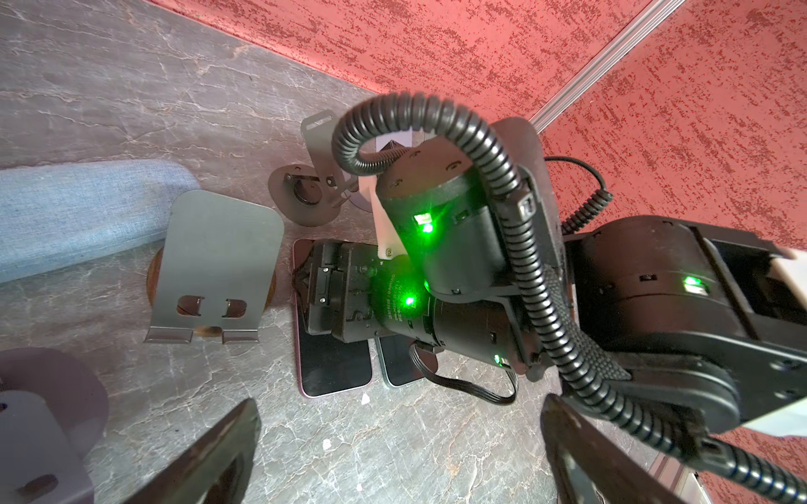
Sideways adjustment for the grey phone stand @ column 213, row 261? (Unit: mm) Left 126 mm
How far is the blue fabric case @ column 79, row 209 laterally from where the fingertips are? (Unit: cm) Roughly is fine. Left 22 cm
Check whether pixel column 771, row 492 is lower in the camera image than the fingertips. Yes
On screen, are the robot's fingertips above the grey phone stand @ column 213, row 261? No
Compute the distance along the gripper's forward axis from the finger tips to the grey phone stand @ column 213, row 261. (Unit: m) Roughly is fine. Around 0.11 m
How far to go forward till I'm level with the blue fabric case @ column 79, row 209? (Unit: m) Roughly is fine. Around 0.13 m
